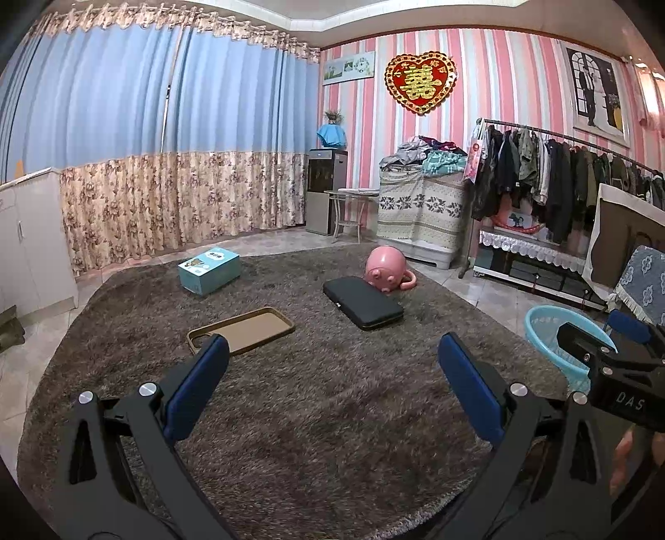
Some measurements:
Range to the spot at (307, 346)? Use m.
0.32 metres.

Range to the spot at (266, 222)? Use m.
2.91 metres.

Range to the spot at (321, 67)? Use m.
2.73 metres.

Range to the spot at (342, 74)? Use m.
2.60 metres.

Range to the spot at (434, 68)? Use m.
1.95 metres.

